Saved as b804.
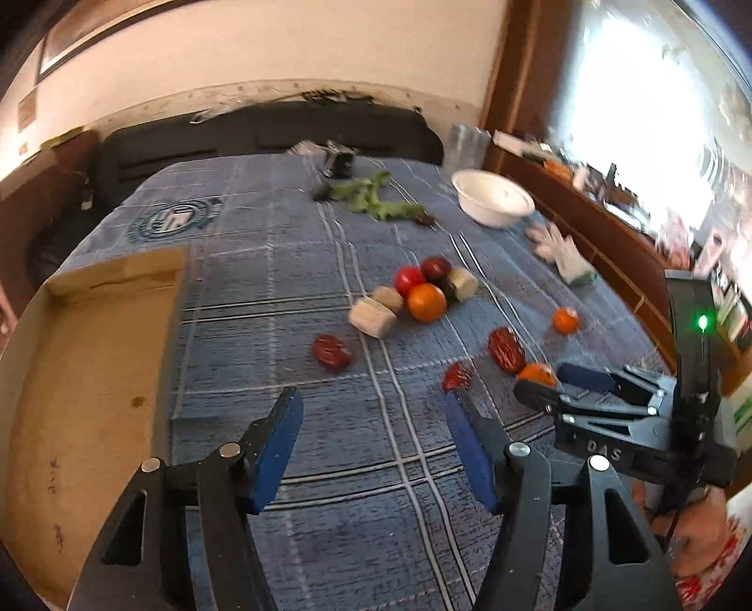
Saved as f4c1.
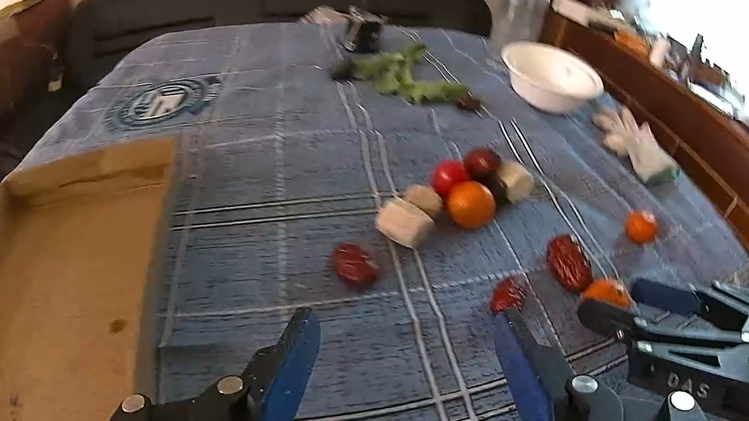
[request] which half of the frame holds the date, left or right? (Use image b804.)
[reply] right
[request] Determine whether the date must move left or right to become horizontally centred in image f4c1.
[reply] left
